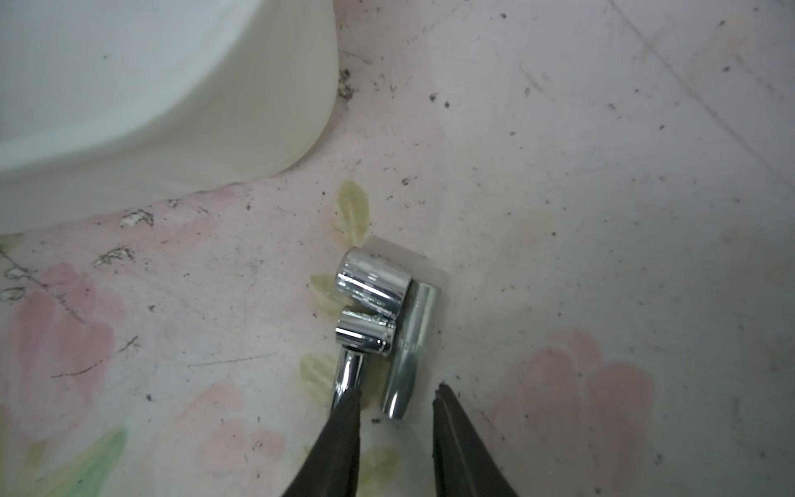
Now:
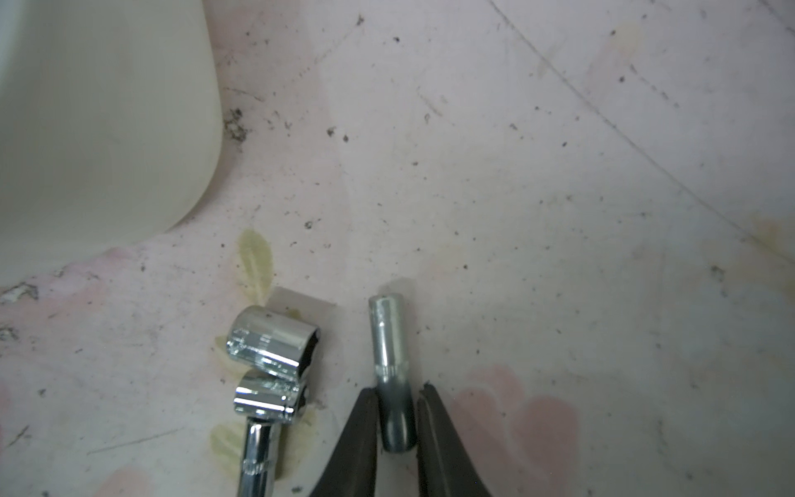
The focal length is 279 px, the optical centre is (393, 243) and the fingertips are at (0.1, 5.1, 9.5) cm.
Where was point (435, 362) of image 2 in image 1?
[517, 319]
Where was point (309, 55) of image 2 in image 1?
[418, 25]
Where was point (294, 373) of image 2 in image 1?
[394, 311]
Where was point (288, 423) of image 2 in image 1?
[379, 358]
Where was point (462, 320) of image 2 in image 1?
[546, 283]
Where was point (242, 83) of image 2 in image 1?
[352, 46]
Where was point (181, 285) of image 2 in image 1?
[282, 225]
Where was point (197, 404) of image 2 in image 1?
[289, 334]
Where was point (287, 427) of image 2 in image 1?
[373, 363]
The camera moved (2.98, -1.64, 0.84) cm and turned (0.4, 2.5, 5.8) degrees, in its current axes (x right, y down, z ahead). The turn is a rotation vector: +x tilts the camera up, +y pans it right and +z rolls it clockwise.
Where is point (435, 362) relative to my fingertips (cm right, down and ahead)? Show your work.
In image 1: (517, 319)
Lens distortion: small
Corrected for the turn = (517, 319) rotated by (-0.4, -2.5, -5.8) degrees = (510, 308)
Disparity in x = 510 − 435 = 75 px
Pixels from centre = 510 − 393 = 117 px
Depth = (focal length × move right − pixels from centre × move ahead) ÷ disparity = (279 × 2.98 − 117 × 0.84) ÷ 75 = (831.42 − 98.28) ÷ 75 = 733.14 ÷ 75 = 9.8 cm
Right of the camera ≈ 1.5 cm
Down from the camera ≈ 3.9 cm
From the fingertips = (right, down, depth) − fingertips = (1.5, 3.9, 9.8) − (0.1, 5.1, 9.5) = (1.4, -1.2, 0.3) cm
Would the fingertips close on that exact spot? maybe
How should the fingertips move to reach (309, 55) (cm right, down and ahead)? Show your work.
In image 1: (418, 25)
Lens distortion: small
Corrected for the turn = (418, 25) rotated by (-0.4, -2.5, -5.8) degrees = (384, 28)
Disparity in x = 384 − 309 = 75 px
Pixels from centre = 384 − 393 = -9 px
Depth = (focal length × move right − pixels from centre × move ahead) ÷ disparity = (279 × 2.98 − (-9) × 0.84) ÷ 75 = (831.42 − (-7.56)) ÷ 75 = 838.98 ÷ 75 = 11.2 cm
Right of the camera ≈ -3.4 cm
Down from the camera ≈ -7.1 cm
From the fingertips = (right, down, depth) − fingertips = (-3.4, -7.1, 11.2) − (0.1, 5.1, 9.5) = (-3.5, -12.2, 1.7) cm
Would the fingertips close on that exact spot? no
